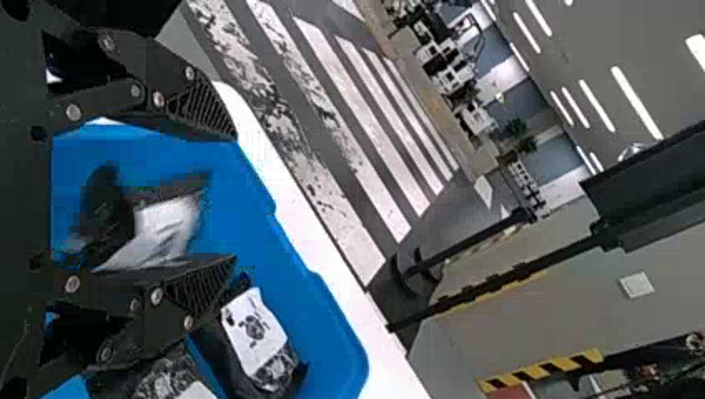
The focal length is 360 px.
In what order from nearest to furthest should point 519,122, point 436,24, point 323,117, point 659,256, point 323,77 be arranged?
point 659,256
point 323,117
point 323,77
point 436,24
point 519,122

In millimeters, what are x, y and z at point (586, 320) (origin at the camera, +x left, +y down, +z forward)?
(-1414, 741, 2163)

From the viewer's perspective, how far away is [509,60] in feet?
37.308

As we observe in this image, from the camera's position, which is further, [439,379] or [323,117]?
[323,117]

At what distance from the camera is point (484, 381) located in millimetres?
2485

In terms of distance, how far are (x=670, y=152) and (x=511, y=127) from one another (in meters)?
10.914

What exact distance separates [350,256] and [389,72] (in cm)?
456.6

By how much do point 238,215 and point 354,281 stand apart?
0.825 feet

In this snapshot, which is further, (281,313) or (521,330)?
(521,330)

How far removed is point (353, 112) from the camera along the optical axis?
3.408 metres

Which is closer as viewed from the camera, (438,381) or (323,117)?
(438,381)

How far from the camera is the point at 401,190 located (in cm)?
338.7

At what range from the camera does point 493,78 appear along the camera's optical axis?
1166.0cm

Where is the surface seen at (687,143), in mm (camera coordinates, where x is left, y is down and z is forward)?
(-1223, -199, 1303)

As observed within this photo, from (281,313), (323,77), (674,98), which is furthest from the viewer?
(674,98)

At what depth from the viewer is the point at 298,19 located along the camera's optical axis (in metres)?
3.515

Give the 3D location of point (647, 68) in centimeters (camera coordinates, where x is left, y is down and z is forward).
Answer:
(-360.2, -158.2, 435.5)

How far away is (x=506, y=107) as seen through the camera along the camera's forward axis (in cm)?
1142.2

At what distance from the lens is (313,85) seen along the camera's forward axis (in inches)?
116.52

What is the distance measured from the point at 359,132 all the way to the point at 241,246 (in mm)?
2970

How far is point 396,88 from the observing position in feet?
18.452

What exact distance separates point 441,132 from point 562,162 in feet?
18.502

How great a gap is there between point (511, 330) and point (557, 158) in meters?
9.785
